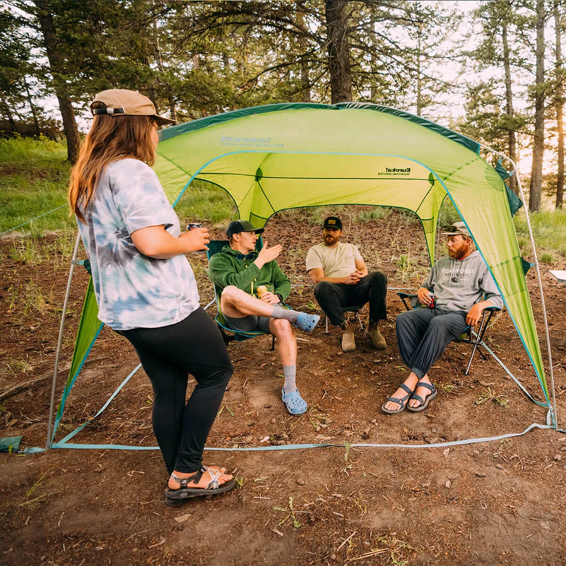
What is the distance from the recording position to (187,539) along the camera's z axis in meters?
1.79

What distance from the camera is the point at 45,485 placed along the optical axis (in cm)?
211

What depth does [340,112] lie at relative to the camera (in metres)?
3.08

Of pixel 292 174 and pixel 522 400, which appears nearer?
pixel 522 400

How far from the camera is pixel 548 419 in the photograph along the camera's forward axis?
2615mm

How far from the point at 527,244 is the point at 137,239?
24.1 ft

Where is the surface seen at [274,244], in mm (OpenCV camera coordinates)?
(-148, -699, 6949)

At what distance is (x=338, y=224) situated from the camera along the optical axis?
404cm

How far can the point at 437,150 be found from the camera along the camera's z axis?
2.84 meters

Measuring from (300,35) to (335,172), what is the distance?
3.03 meters

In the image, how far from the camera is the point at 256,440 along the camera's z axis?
2.55 m

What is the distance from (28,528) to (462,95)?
10566mm

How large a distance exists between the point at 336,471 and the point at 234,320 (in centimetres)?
147

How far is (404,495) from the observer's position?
6.73 feet

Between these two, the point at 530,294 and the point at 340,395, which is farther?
the point at 530,294

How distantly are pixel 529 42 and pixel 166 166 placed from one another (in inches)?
499

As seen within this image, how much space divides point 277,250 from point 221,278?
0.52 m

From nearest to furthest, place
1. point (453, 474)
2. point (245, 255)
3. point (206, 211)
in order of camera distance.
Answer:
point (453, 474) → point (245, 255) → point (206, 211)

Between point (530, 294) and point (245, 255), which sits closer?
point (245, 255)

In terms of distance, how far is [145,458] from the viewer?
2365 mm

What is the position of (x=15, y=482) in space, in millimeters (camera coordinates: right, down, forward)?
(-1474, 1100, 2131)

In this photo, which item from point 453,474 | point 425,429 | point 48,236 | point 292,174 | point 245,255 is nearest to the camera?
point 453,474

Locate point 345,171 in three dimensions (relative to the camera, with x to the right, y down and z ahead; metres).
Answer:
(0.76, -1.34, 4.68)
